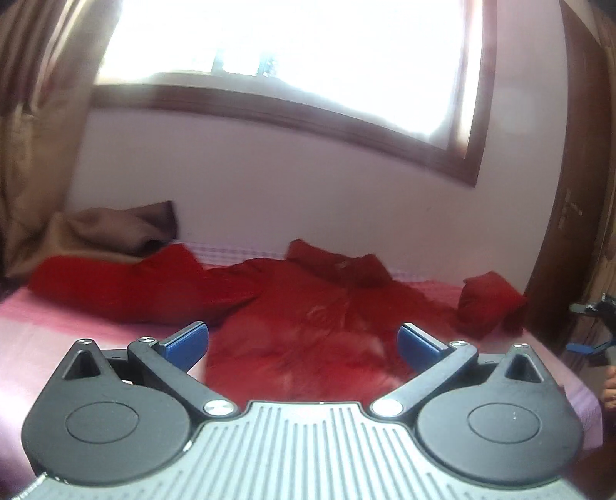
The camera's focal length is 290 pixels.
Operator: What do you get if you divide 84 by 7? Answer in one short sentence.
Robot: 84 divided by 7 is 12.
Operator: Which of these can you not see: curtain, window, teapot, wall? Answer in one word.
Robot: Teapot
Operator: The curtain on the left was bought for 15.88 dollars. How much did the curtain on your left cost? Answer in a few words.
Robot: 15.88 dollars
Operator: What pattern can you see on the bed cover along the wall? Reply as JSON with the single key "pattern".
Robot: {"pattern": "checkered"}
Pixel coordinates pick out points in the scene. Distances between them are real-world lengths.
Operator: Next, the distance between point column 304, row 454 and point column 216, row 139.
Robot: approx. 713 millimeters
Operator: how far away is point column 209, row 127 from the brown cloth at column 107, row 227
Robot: approx. 342 millimeters
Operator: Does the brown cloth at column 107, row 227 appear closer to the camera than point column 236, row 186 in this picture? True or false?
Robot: true
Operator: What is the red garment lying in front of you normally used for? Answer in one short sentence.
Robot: It is worn on the upper body to cover it and keep it warm.
